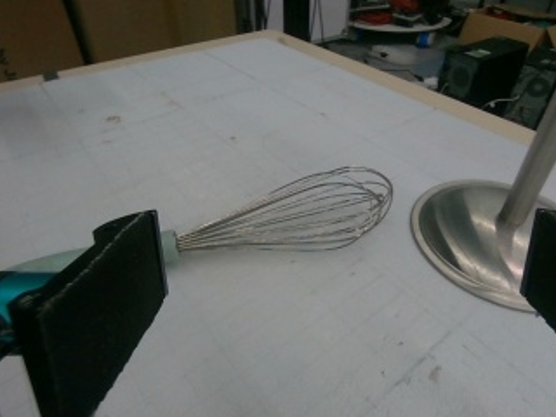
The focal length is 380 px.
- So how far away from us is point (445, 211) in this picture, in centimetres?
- Around 30.5cm
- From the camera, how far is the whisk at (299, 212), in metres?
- Around 0.318m
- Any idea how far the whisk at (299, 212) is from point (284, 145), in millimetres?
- Around 114mm
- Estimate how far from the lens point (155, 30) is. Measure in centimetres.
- Around 180.6cm
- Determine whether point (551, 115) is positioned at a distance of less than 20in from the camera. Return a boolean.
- True
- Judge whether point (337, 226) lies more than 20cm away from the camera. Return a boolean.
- True
